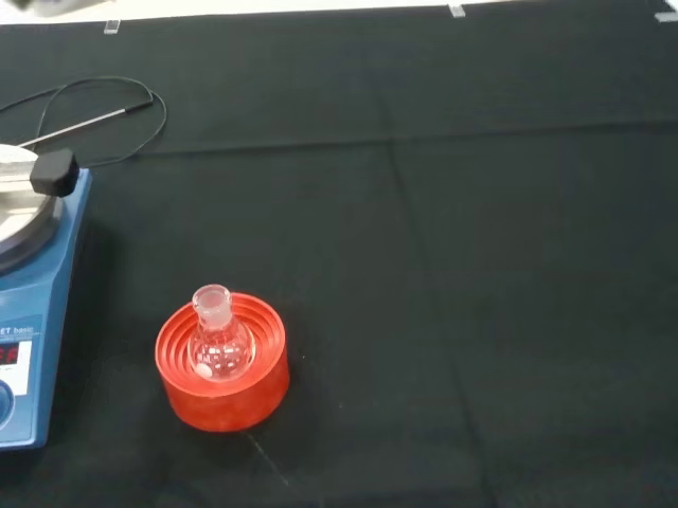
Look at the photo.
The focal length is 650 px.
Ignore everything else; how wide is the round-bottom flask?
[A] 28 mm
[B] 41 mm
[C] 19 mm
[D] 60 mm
B
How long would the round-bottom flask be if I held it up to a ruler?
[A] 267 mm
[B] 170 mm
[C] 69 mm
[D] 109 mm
C
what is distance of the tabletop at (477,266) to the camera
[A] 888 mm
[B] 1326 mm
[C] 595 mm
C
